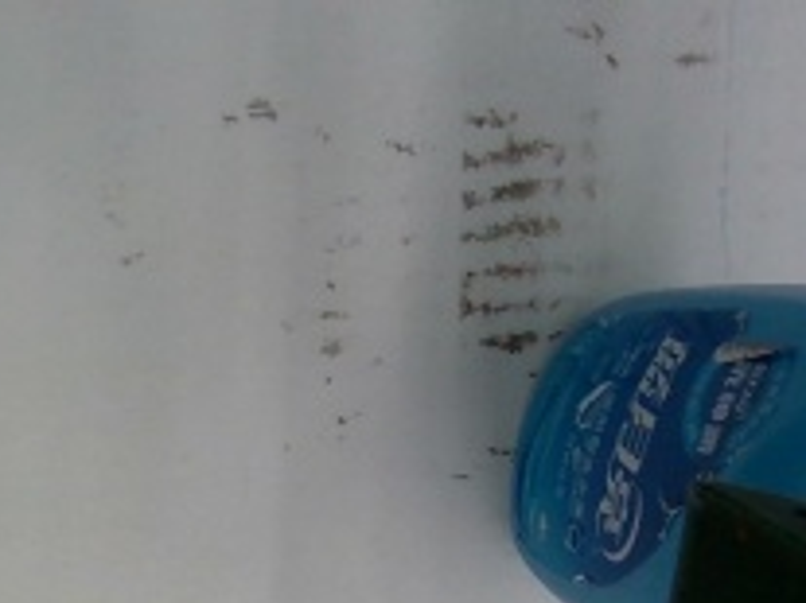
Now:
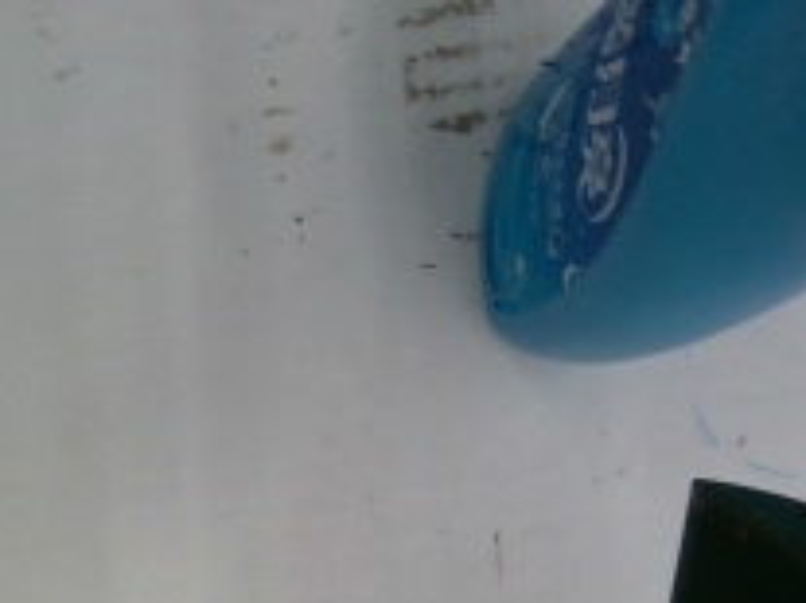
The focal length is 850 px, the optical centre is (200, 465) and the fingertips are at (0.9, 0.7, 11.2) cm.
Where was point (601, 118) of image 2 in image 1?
[627, 462]
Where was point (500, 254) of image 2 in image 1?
[528, 495]
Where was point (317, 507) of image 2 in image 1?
out of view
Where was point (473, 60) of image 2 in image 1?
[532, 280]
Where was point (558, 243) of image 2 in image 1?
[576, 540]
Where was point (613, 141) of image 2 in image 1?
[632, 495]
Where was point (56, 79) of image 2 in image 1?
[120, 264]
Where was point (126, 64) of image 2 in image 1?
[190, 255]
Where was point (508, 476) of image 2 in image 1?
out of view
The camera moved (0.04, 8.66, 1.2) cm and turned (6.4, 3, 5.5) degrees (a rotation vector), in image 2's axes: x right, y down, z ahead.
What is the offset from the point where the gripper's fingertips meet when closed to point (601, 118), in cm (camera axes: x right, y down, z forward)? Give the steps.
In image 1: (627, 462)
Lens distortion: small
Corrected for the turn = (627, 462) rotated by (-6.4, -3, -5.5) degrees = (576, 518)
Shift in y = 518 - 118 = 400 px
Pixels from centre = 518 - 465 = 53 px
Depth = (focal length × move down - pixels from centre × move ahead) / shift = (850 × 8.66 - 53 × 1.2) / 400 = (7361 - 63.6) / 400 = 7297.4 / 400 = 18.2 cm
Right of the camera = (x - centre x) × depth / focal length = (601 - 200) × 18.2 / 850 = 8.6 cm
Down from the camera = (y - centre y) × depth / focal length = (118 - 465) × 18.2 / 850 = -7.4 cm
From the fingertips = (right, down, depth) - fingertips = (8.6, -7.4, 18.2) - (0.9, 0.7, 11.2) = (7.7, -8.1, 7.0) cm
Is that point where the fingertips would close? no
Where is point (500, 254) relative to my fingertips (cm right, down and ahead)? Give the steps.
In image 1: (528, 495)
Lens distortion: small
Corrected for the turn = (528, 495) rotated by (-6.4, -3, -5.5) degrees = (486, 560)
Shift in y = 560 - 254 = 306 px
Pixels from centre = 560 - 465 = 95 px
Depth = (focal length × move down - pixels from centre × move ahead) / shift = (850 × 8.66 - 95 × 1.2) / 306 = (7361 - 114) / 306 = 7247 / 306 = 23.7 cm
Right of the camera = (x - centre x) × depth / focal length = (500 - 200) × 23.7 / 850 = 8.4 cm
Down from the camera = (y - centre y) × depth / focal length = (254 - 465) × 23.7 / 850 = -5.9 cm
From the fingertips = (right, down, depth) - fingertips = (8.4, -5.9, 23.7) - (0.9, 0.7, 11.2) = (7.5, -6.6, 12.5) cm
Is that point where the fingertips would close? no
